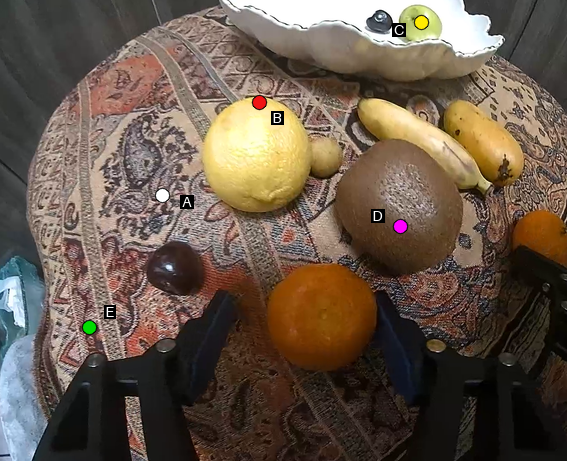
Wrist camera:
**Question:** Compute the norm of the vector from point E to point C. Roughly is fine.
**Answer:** ~37 centimetres

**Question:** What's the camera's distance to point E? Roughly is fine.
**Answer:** ~12 centimetres

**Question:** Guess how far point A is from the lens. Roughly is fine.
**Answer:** ~15 centimetres

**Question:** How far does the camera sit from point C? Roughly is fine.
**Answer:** ~17 centimetres

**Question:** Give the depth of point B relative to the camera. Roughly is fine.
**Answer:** ~12 centimetres

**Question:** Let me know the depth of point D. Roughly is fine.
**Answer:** ~10 centimetres

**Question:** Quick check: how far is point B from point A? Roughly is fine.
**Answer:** ~8 centimetres

